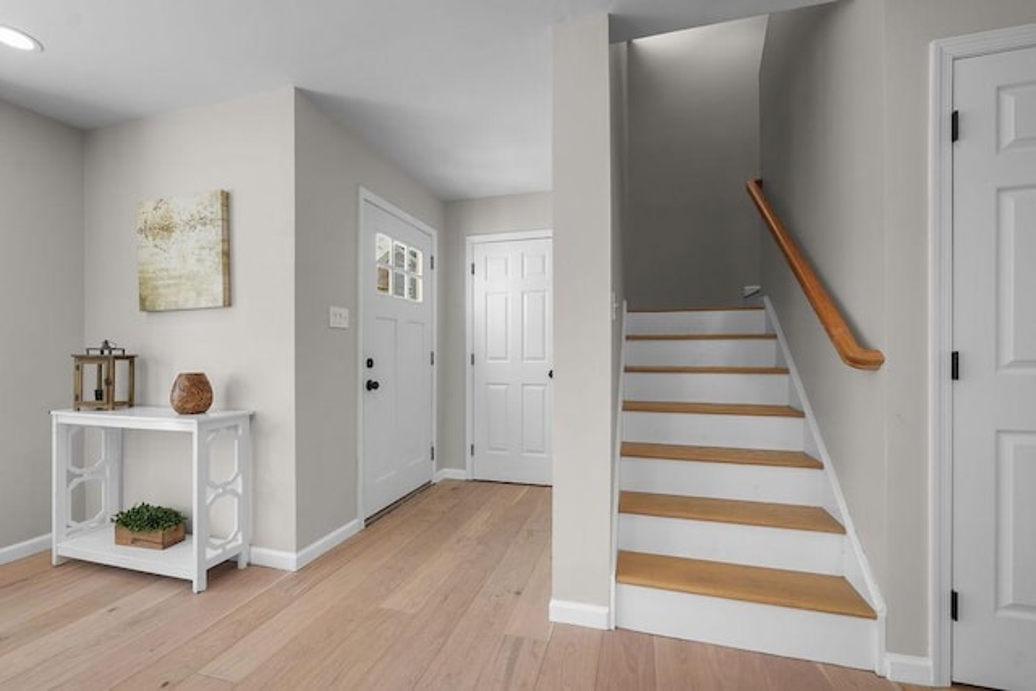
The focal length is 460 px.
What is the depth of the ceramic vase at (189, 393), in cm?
213.6
